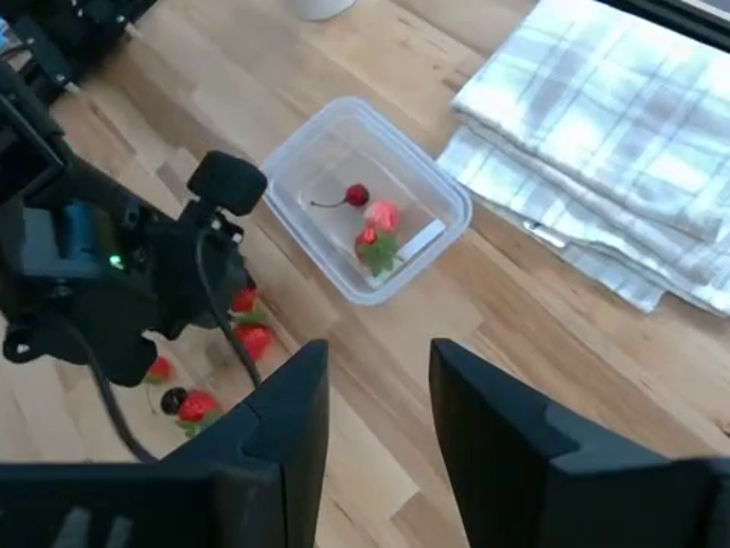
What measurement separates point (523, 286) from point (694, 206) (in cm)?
12.6

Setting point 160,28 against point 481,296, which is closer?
point 481,296

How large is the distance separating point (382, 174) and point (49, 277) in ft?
1.017

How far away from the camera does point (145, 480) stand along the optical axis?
3.4cm

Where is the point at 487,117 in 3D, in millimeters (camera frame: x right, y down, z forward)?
(102, -131, 421)

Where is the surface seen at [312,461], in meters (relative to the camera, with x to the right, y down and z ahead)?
(-0.009, 0.030, 0.079)

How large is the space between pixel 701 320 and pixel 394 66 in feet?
1.146

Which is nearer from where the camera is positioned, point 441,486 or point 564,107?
point 441,486

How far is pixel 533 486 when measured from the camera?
6.2 cm

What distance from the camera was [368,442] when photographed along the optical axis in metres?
0.393

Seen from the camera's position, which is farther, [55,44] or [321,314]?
[55,44]

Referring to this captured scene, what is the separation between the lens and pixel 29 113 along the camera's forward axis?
0.765 ft

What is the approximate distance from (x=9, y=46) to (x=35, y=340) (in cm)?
66.1

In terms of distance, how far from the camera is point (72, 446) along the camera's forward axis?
1.510 ft

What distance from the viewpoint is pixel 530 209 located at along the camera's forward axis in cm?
40.1

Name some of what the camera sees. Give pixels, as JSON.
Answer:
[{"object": "clear tupperware", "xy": [368, 194]}]

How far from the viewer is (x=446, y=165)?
1.420 ft

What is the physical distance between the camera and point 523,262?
1.333 feet
